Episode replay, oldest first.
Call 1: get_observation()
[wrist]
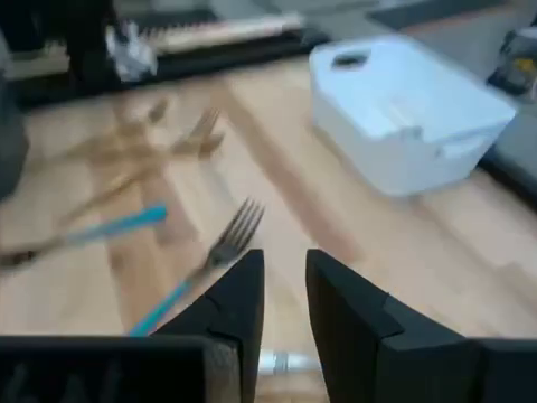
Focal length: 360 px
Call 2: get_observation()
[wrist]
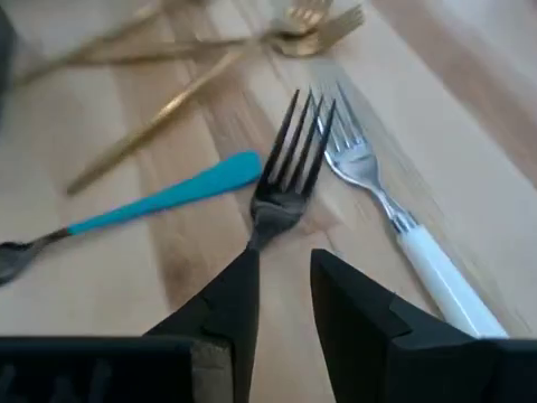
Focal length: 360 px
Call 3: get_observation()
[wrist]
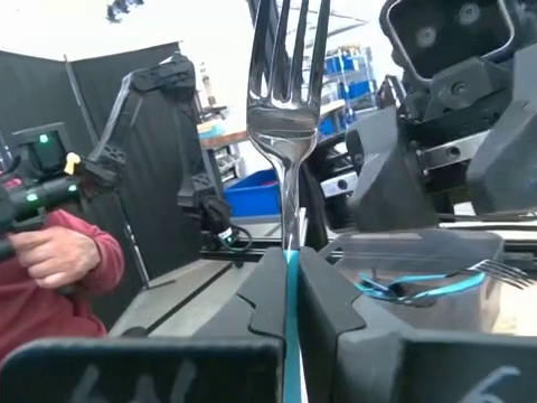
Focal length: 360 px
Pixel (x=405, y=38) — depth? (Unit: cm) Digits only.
18
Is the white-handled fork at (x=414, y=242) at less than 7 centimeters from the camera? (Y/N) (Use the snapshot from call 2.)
N.
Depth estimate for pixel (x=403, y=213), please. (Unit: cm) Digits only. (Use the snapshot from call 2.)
17
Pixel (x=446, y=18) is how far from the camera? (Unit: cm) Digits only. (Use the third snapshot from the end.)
316
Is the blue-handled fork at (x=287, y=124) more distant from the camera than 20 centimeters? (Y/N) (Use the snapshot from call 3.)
N.
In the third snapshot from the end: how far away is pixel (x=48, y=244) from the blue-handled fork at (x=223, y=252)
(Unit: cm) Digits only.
16
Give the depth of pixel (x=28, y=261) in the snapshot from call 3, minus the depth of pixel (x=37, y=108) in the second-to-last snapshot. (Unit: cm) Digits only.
20
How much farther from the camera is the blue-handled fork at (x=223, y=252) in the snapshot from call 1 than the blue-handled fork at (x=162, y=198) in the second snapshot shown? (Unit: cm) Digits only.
14
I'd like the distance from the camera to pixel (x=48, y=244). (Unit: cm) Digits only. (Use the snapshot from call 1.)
32
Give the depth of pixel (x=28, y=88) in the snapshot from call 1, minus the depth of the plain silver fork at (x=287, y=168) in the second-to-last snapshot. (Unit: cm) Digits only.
28
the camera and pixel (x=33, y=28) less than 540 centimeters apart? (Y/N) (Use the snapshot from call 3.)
Y.
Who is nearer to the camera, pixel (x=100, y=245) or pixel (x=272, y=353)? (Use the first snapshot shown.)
pixel (x=272, y=353)
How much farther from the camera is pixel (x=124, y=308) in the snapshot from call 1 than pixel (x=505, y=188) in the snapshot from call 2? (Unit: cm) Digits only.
11
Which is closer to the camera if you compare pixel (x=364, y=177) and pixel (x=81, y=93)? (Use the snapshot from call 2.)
pixel (x=364, y=177)
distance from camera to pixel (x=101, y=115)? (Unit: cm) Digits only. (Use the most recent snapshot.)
213
